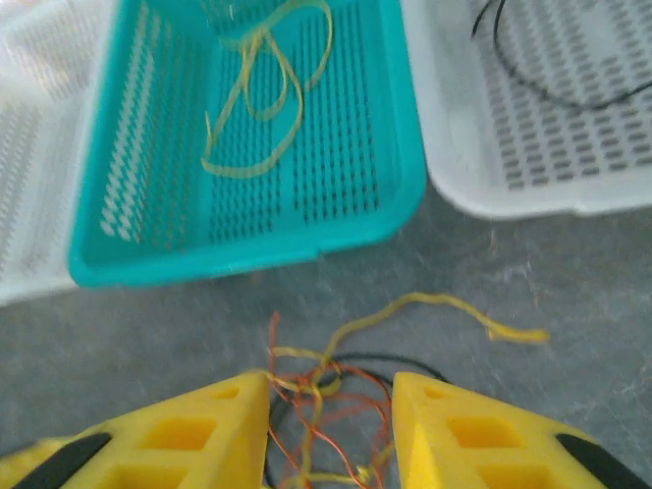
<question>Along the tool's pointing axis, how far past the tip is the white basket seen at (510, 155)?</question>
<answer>22.5 cm forward.</answer>
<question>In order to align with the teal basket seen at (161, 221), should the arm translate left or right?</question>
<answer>left</answer>
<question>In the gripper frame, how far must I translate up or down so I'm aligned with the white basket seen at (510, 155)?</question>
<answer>That's 0.1 cm up, gripper frame.</answer>
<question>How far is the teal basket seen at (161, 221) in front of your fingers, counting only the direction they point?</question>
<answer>Close to 25.9 cm.</answer>
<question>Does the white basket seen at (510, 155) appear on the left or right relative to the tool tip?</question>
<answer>Right, no doubt.</answer>
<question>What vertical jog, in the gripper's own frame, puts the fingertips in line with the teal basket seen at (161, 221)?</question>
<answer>Move the gripper 6.7 cm down.</answer>
